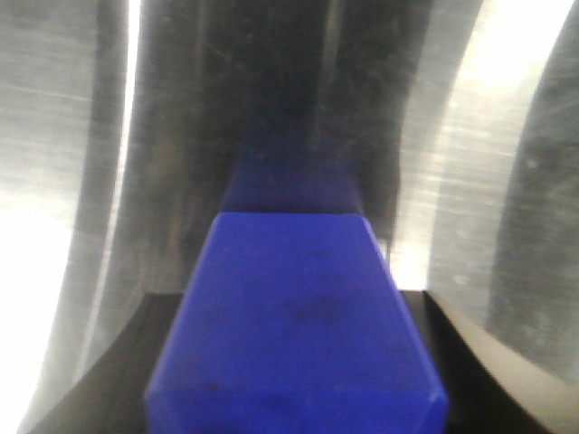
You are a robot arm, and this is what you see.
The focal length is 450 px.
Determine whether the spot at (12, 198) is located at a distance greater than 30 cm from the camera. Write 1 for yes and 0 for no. 0
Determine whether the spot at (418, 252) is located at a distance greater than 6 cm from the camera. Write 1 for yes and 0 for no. 1
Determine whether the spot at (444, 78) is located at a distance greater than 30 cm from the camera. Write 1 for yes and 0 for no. 0
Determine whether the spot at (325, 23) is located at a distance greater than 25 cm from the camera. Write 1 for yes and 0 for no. 0
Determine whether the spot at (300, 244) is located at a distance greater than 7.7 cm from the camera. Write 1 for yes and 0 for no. 1
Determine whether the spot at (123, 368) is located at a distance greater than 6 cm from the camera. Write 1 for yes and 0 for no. 1
